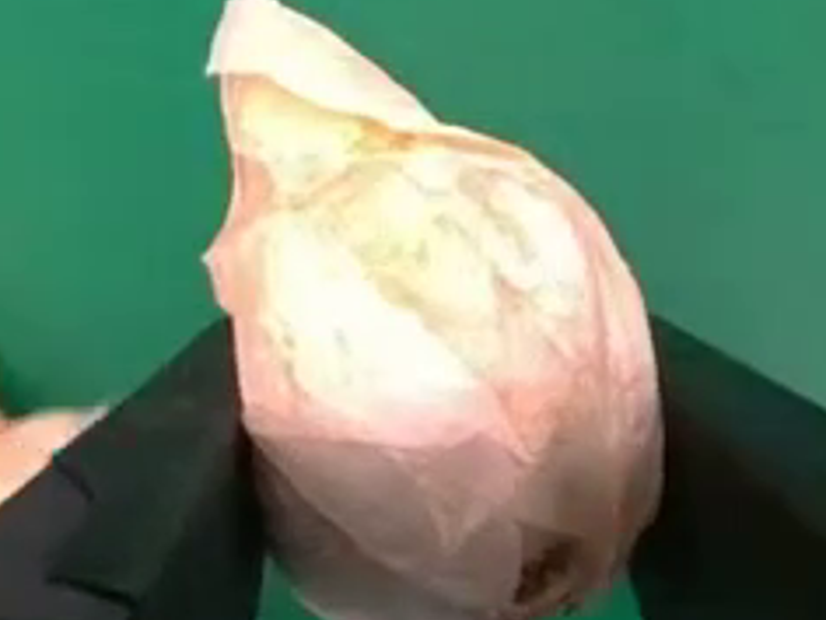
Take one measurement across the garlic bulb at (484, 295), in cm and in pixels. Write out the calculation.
Actual size: about 3.3 cm
Edges: (234, 352), (627, 263)
Apparent size = sqrt((627 - 234)^2 + (352 - 263)^2) = 403 px
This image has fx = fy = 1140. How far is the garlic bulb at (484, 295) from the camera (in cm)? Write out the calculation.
Depth = focal length * actual size / apparent size = 1140 * 3.3 / 403 = 9.3 cm
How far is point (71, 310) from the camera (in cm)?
17.4
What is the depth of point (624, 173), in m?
0.160
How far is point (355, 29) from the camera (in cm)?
17.4
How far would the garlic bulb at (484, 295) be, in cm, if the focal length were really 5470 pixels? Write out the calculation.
Depth = focal length * actual size / apparent size = 5470 * 3.3 / 403 = 44.8 cm
